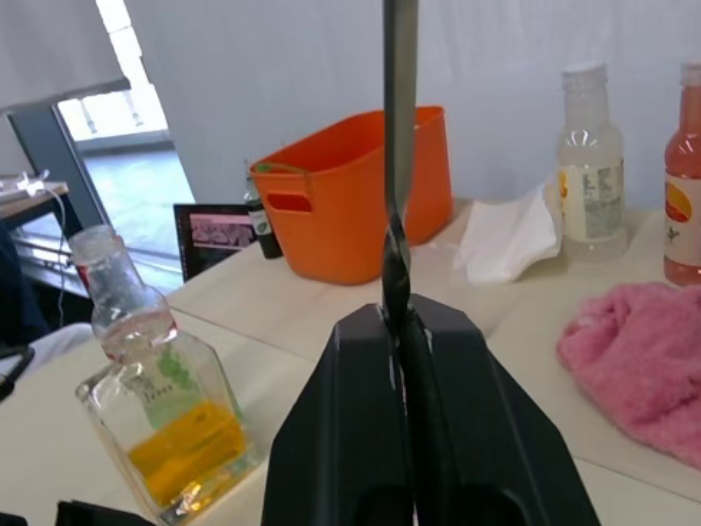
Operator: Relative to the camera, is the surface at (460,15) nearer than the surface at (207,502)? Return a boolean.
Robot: false
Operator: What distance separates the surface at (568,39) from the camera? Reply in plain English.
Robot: In camera coordinates, the surface at (568,39) has a depth of 76.9 cm.
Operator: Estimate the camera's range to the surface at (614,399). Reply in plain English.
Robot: The surface at (614,399) has a depth from the camera of 37.3 cm.
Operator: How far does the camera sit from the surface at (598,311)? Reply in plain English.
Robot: Seen from the camera, the surface at (598,311) lies at a depth of 43.6 cm.
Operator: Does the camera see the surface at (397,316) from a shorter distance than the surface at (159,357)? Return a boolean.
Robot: true
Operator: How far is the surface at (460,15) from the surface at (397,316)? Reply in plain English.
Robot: From the surface at (460,15) to the surface at (397,316) it is 87.1 cm.
